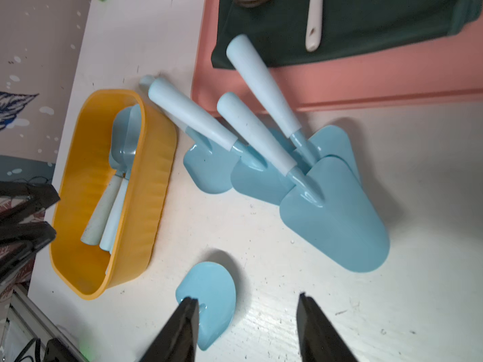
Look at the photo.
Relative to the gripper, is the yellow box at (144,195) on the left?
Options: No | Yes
Yes
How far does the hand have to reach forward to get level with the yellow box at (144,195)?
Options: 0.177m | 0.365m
0.177m
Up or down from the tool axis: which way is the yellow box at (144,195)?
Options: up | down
down
